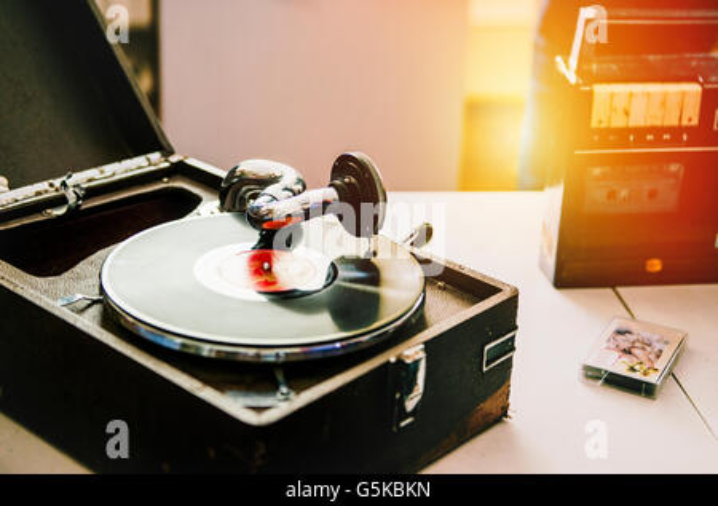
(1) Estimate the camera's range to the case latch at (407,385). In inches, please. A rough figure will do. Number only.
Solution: 38
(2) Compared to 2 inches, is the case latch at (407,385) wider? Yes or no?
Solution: No
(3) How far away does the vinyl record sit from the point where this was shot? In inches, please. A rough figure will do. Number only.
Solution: 41
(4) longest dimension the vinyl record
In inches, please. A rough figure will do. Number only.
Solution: 10
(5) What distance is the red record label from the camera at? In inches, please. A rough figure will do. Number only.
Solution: 44
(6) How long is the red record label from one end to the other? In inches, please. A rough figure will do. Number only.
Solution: 3
